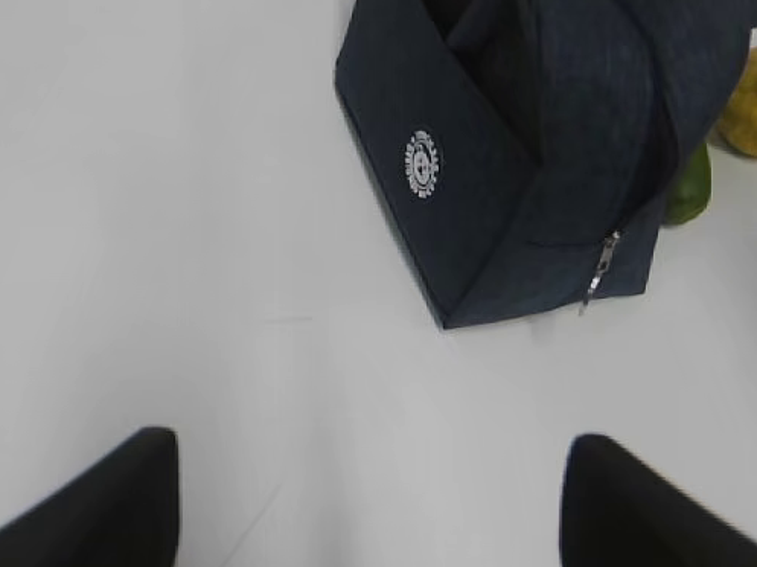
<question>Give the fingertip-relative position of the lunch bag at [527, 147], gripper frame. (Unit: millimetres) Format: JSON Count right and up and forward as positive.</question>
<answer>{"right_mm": 41, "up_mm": 36, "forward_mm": 99}</answer>
